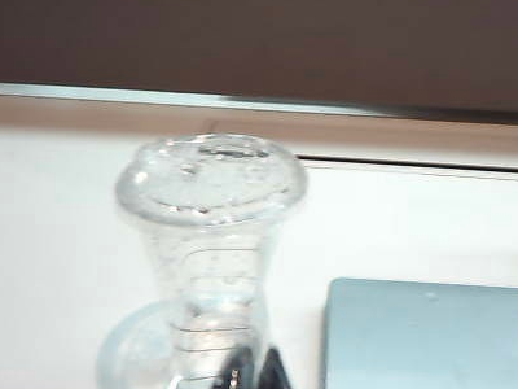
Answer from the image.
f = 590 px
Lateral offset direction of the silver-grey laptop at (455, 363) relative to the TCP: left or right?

Right

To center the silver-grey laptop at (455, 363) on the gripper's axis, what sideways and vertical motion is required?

Right 92 millimetres; down 214 millimetres

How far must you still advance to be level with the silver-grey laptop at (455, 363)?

Roughly 180 millimetres

